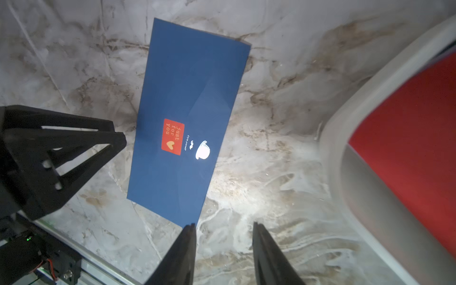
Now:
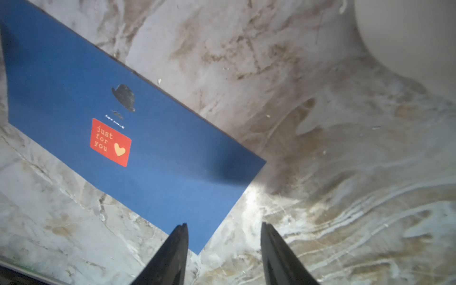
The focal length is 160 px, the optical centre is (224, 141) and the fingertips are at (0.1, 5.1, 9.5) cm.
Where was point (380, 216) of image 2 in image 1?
[315, 249]
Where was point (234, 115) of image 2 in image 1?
[248, 167]
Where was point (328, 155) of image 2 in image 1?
[295, 206]
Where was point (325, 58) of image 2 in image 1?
[303, 156]
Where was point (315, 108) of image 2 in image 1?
[293, 179]
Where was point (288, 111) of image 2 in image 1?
[278, 175]
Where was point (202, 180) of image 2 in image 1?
[217, 198]
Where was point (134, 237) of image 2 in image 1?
[153, 221]
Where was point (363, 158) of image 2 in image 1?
[312, 213]
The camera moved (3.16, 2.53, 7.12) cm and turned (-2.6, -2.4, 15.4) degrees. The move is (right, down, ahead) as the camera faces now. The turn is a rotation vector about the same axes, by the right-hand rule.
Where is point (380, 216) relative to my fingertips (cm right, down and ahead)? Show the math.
Match in image 1: (315, 249)
Lens distortion: small, but non-square pixels can throw off triangulation
Depth ≈ 10.1 cm
Right of the camera ≈ 9.9 cm
Down from the camera ≈ 4.4 cm
Offset = (right, down, depth) − fingertips = (9.9, 4.4, 10.1) − (0.1, 5.1, 9.5) = (9.8, -0.7, 0.6) cm
Between the fingers? no
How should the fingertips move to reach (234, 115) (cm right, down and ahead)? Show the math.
Match in image 1: (248, 167)
Lens distortion: small, but non-square pixels can throw off triangulation
Depth ≈ 10.3 cm
Right of the camera = (x − centre x) × depth ÷ focal length = (234 − 224) × 10.3 ÷ 160 = 0.6 cm
Down from the camera = (y − centre y) × depth ÷ focal length = (115 − 141) × 10.3 ÷ 160 = -1.7 cm
Offset = (right, down, depth) − fingertips = (0.6, -1.7, 10.3) − (0.1, 5.1, 9.5) = (0.5, -6.8, 0.8) cm
Between the fingers? no
